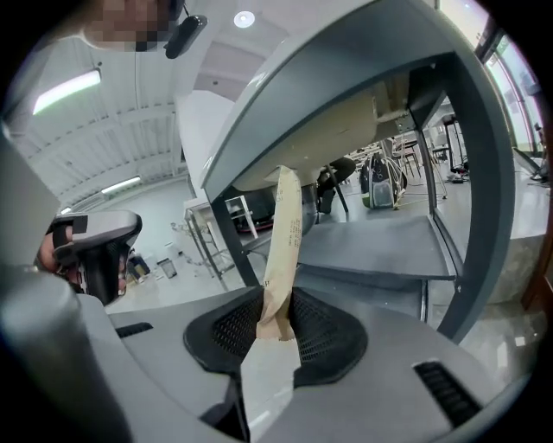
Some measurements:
- depth reading for the grey shelf at [380, 243]: 25.7 centimetres
- depth reading for the flat tan paper packet at [284, 247]: 10.5 centimetres
- depth reading for the spot at pixel [291, 161]: 25.6 centimetres
- depth reading for the spot at pixel [313, 198]: 36.9 centimetres
- depth reading for the spot at pixel [168, 240]: 358.5 centimetres
- depth reading for the spot at pixel [179, 190]: 385.5 centimetres
- 3D distance between the grey shelf at [380, 243] and the flat tan paper packet at [284, 247]: 28.0 centimetres
- measured depth of the spot at pixel [352, 226]: 41.8 centimetres
